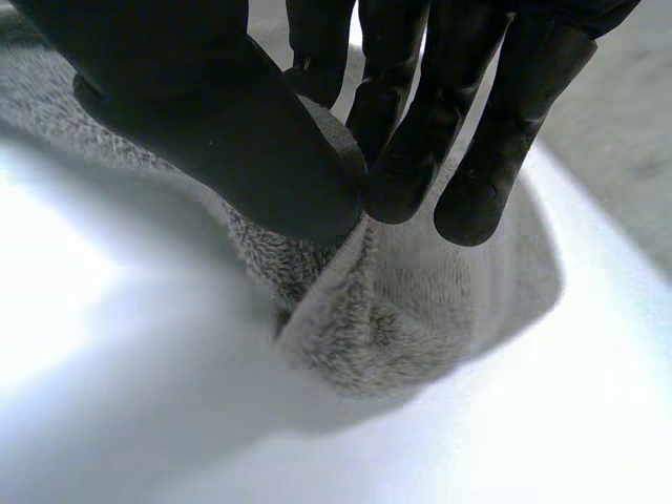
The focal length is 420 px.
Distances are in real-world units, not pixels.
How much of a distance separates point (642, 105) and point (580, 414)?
0.394 meters

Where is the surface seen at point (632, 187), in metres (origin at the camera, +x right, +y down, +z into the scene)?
(0.390, -0.080, 0.532)

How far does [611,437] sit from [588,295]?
0.146 m

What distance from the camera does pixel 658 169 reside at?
51.0 centimetres

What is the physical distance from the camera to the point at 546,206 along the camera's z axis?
0.498 m

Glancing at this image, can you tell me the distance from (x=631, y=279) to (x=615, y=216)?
0.330 ft

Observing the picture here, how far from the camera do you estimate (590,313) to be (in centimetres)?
42.4

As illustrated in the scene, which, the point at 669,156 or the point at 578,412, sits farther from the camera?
the point at 669,156

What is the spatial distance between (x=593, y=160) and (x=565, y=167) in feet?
0.115

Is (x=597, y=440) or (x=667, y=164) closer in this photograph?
(x=597, y=440)

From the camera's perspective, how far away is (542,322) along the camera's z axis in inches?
15.25

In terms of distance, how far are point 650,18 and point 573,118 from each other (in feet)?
0.422

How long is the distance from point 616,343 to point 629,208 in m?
0.218

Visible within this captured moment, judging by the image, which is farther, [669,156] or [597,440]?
[669,156]

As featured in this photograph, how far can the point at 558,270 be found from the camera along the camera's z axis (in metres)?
0.438

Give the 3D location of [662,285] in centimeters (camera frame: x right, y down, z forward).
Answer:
(41.2, 4.6, 51.1)

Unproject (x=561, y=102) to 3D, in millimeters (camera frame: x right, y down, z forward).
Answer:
(315, -202, 565)

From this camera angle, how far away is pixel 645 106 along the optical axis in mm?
505

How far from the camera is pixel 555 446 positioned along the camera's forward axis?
0.326m

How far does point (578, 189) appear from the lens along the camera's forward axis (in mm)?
558

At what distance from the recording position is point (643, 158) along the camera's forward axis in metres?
0.518
